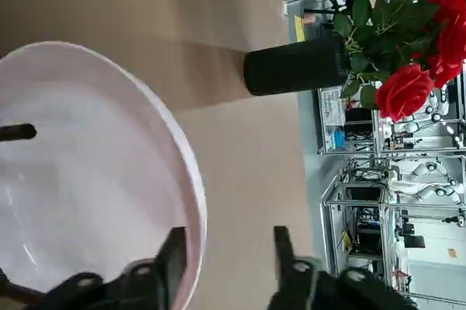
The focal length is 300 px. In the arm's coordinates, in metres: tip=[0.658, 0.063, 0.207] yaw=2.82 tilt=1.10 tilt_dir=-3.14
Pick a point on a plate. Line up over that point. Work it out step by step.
Plate: pixel (86, 170)
Where the gripper would land: (158, 230)
Gap right in the picture ≈ -0.020 m
Gap up in the picture ≈ 0.037 m
Picture right, in the arm's axes = (cos(yaw), sin(yaw)) = (cos(2.82), sin(2.82)) = (-0.949, 0.316)
Picture up, in the arm's axes = (-sin(yaw), cos(yaw)) = (-0.316, -0.949)
Move = gap right · picture right + gap up · picture up = -0.020 · (-0.949, 0.316) + 0.037 · (-0.316, -0.949) = (0.007, -0.041) m
Goal = tip + move = (0.658, 0.063) + (0.007, -0.041) = (0.665, 0.022) m
Length of the move = √(0.007² + (-0.041)²) = 0.042 m
Lined up before moving (within 0.02 m)? 0.042 ≥ 0.02, so no
